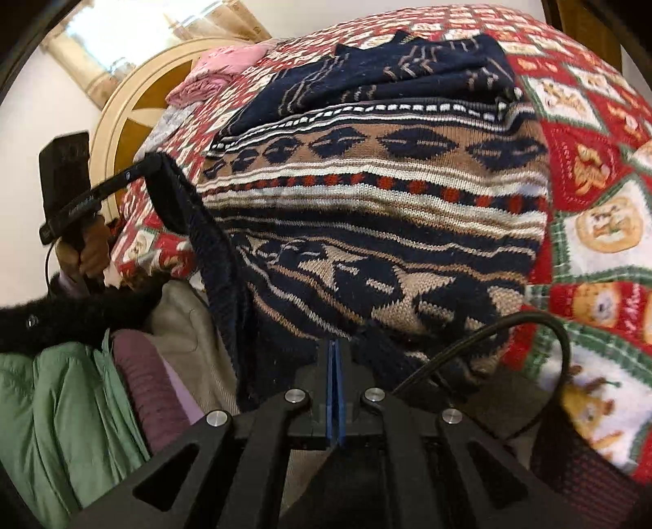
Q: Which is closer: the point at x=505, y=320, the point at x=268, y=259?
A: the point at x=505, y=320
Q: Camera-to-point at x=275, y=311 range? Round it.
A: 18 cm, roughly.
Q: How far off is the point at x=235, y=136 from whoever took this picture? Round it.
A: Approximately 34 cm.
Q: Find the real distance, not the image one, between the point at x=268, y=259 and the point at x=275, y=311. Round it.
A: Close to 10 cm.
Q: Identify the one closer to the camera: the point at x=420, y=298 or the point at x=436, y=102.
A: The point at x=420, y=298 is closer.
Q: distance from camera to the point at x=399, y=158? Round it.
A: 18 cm.
